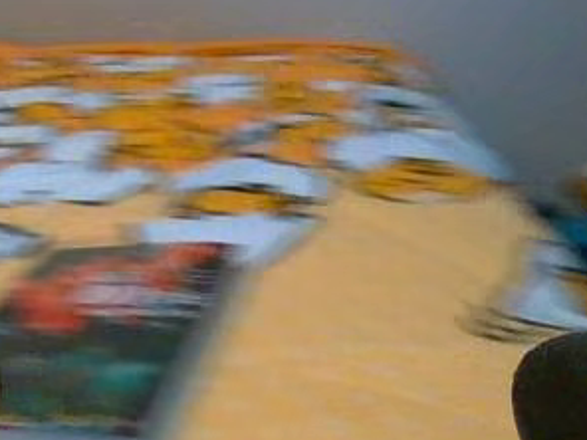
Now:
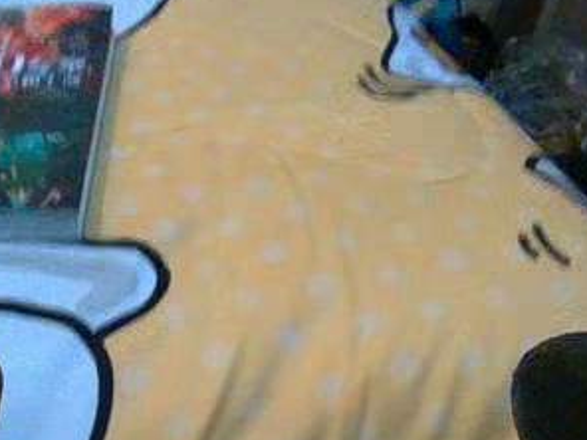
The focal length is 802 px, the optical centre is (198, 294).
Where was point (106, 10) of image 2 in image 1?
[242, 246]
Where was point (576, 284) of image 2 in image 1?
out of view
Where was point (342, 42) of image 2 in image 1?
[463, 281]
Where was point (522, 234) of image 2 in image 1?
out of view
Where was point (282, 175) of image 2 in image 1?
[361, 417]
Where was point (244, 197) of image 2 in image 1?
[317, 437]
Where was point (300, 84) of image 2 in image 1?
[408, 323]
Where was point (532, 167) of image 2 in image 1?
out of view
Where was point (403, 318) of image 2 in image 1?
out of view
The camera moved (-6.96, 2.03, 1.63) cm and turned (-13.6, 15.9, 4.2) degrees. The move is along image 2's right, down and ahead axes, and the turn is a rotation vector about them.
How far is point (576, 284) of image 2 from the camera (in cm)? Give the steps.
Match in image 1: out of view, so can't triangulate
Estimated depth ≈ 34.9 cm
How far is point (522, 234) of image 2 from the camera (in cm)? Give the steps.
Match in image 1: out of view, so can't triangulate
Estimated depth ≈ 36.4 cm
